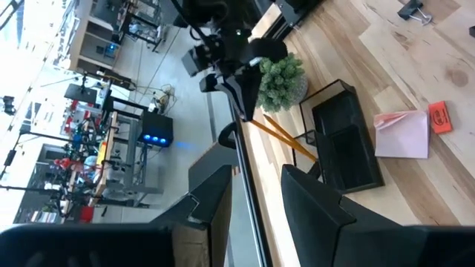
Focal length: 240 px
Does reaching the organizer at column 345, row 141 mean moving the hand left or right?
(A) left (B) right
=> (B)
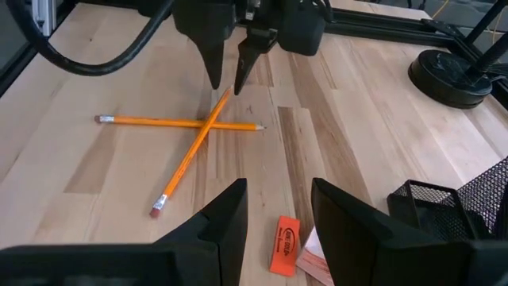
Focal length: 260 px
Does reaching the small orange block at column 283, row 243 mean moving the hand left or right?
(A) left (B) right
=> (B)
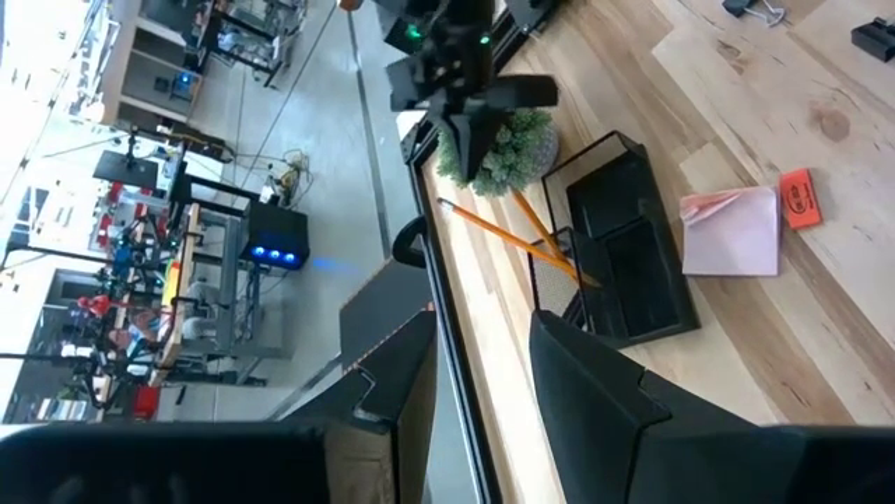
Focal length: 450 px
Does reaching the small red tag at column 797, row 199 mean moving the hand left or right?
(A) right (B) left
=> (A)
